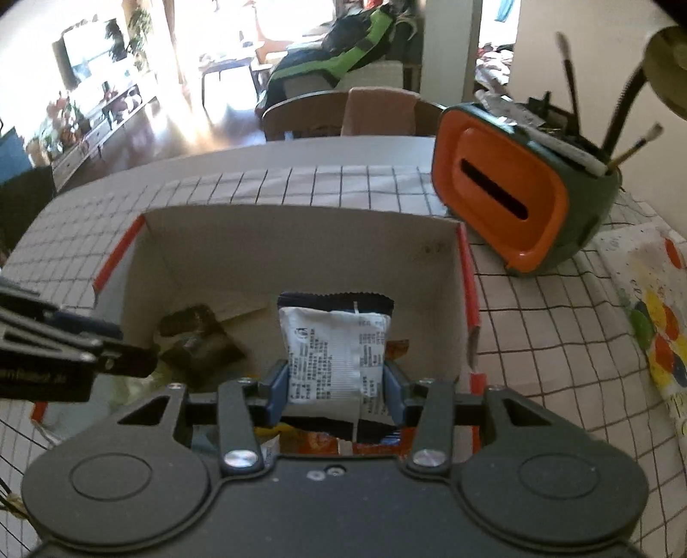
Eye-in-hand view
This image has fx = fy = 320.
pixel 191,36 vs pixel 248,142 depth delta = 69.6cm.
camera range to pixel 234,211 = 24.3cm.
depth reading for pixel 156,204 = 43.4cm.
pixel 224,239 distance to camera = 26.5cm.
